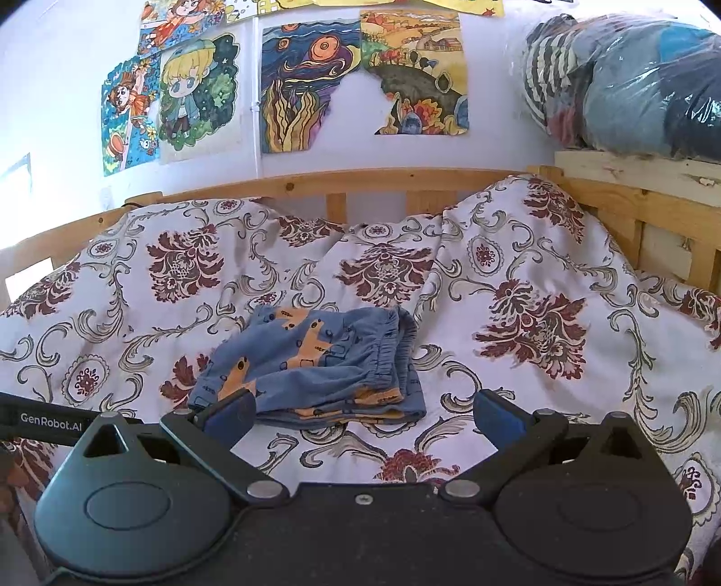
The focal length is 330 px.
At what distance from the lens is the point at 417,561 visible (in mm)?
39

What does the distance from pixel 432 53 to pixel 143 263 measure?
2.706 ft

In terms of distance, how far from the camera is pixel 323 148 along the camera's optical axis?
784 millimetres

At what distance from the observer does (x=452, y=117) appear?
2.442 feet

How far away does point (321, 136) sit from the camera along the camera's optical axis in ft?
2.533

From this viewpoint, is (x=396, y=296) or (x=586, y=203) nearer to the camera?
(x=396, y=296)

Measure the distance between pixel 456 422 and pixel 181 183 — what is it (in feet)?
3.015

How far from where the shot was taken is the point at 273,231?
27.00 inches

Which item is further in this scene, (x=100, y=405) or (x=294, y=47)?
(x=294, y=47)

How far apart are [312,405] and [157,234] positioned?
49.2 centimetres

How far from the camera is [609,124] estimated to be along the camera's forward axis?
40.7 cm

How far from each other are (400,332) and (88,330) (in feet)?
1.382

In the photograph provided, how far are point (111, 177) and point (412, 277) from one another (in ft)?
3.271

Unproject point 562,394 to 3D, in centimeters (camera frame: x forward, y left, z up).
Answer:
(28.0, -19.1, -8.2)

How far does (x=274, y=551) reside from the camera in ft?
0.132

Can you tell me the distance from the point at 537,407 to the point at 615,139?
51.1cm

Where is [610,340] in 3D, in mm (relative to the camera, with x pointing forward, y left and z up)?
(299, -269, -33)

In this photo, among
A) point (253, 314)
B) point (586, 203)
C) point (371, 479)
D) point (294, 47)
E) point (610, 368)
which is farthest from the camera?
point (294, 47)

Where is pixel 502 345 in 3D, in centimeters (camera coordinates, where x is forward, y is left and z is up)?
(36.3, -15.7, -4.0)

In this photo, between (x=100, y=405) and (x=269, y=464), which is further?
(x=100, y=405)

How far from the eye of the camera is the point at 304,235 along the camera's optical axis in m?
0.694

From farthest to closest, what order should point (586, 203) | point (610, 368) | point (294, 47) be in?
point (294, 47) → point (586, 203) → point (610, 368)

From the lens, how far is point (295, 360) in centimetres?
35.0
